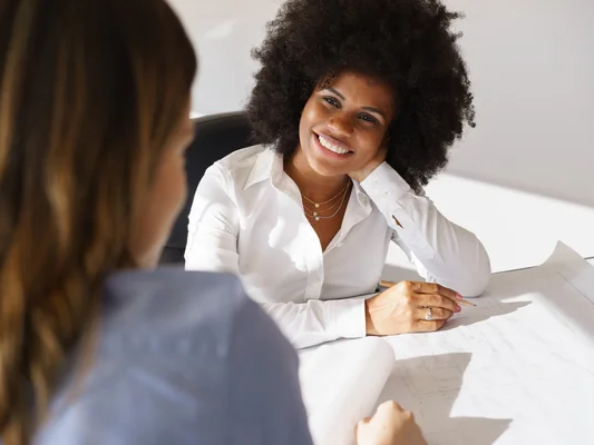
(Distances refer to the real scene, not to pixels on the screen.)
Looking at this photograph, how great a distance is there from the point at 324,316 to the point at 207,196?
35 centimetres

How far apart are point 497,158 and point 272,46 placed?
37.7 inches

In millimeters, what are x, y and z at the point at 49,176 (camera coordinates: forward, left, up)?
(407, 152, 28)

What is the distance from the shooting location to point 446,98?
4.43 ft

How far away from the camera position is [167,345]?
445 millimetres

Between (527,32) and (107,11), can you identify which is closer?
(107,11)

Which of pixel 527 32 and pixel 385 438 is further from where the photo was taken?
pixel 527 32

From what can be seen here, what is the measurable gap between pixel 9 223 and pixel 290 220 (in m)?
0.92

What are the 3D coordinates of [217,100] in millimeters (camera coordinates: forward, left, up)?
(2076, 248, 383)

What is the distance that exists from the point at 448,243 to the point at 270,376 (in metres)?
0.90

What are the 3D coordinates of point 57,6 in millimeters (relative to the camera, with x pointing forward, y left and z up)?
(411, 149, 135)

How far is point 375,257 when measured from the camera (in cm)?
139

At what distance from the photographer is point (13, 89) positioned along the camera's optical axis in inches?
15.6

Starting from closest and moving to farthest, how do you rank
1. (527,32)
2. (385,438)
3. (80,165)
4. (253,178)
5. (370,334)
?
(80,165)
(385,438)
(370,334)
(253,178)
(527,32)

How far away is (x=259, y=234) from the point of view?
131 centimetres

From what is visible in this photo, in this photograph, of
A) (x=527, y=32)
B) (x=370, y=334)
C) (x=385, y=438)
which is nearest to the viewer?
(x=385, y=438)

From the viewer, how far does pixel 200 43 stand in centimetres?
198

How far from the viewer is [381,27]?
125 centimetres

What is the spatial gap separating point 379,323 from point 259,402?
66cm

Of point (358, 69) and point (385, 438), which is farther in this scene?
point (358, 69)

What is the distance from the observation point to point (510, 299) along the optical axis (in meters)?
1.18

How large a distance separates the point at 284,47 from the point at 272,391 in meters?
1.06

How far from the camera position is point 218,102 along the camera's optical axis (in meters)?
2.08
